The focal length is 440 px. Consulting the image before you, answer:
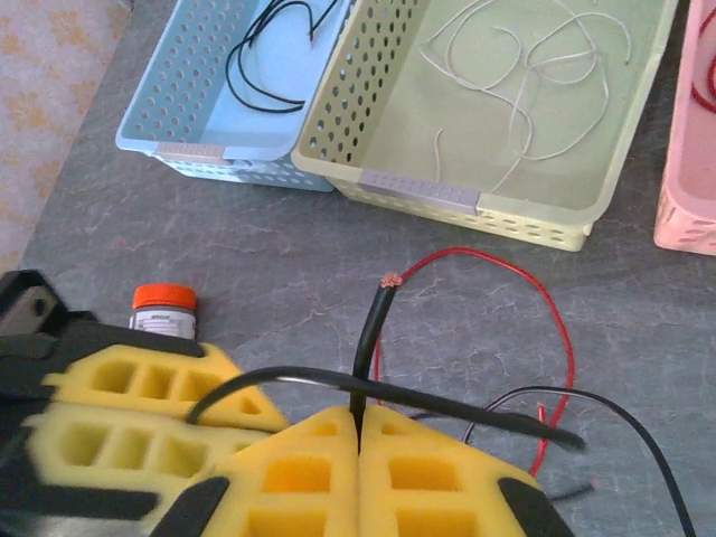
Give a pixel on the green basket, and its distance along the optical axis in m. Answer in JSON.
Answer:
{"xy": [420, 192], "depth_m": 0.265}

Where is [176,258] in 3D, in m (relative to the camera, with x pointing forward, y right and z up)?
(0.445, -0.190, 0.006)

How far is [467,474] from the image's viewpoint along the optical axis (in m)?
0.065

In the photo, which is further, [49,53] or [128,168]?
[49,53]

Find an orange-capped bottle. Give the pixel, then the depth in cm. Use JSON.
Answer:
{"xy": [163, 310], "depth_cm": 36.9}

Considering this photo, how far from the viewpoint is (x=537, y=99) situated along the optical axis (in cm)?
34.0

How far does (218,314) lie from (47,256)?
29.2cm

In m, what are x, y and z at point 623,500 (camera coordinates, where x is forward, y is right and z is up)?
(0.248, 0.149, -0.135)

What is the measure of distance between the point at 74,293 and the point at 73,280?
0.019m

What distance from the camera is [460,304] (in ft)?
1.045

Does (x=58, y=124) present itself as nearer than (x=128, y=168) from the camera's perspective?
No

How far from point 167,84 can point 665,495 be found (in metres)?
0.518

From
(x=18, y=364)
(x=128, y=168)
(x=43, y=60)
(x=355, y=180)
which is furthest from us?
(x=43, y=60)

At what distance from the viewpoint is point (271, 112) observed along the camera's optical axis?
45.0 cm

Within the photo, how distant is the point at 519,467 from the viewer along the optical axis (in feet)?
0.895

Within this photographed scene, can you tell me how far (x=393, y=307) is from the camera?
338mm

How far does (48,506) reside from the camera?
0.307ft

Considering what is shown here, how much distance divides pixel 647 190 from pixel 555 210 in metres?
0.112

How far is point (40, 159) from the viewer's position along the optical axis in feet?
2.056
